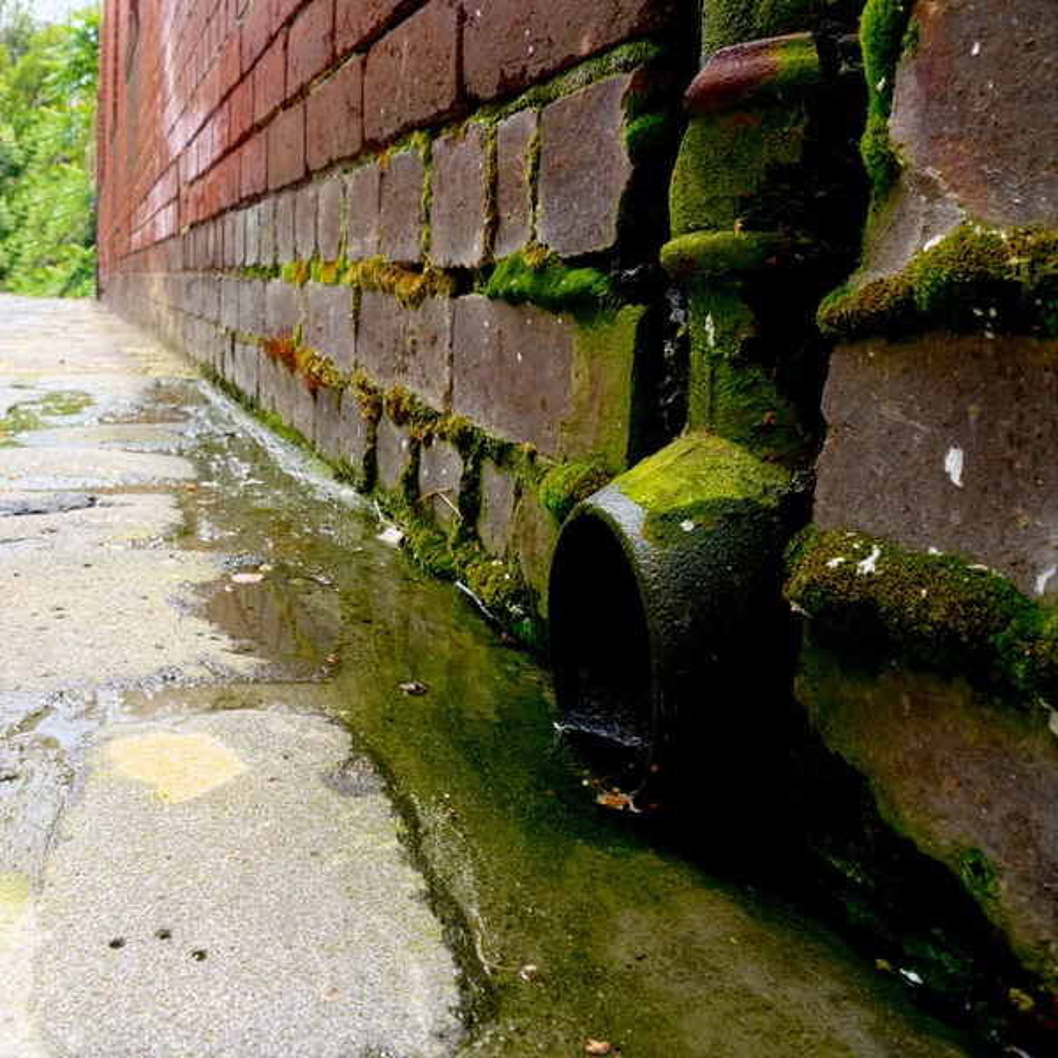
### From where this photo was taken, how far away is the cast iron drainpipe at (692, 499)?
59.5 cm

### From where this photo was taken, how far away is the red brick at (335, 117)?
120.9 cm

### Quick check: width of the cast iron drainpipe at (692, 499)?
7.3 cm

